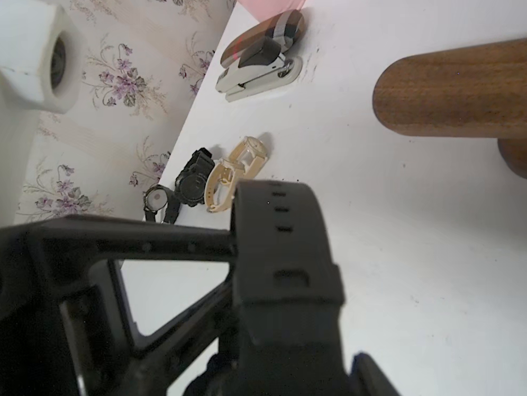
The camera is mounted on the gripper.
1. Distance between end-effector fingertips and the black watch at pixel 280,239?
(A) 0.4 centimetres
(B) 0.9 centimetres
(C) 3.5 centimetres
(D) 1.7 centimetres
C
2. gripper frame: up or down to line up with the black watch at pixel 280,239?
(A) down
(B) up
B
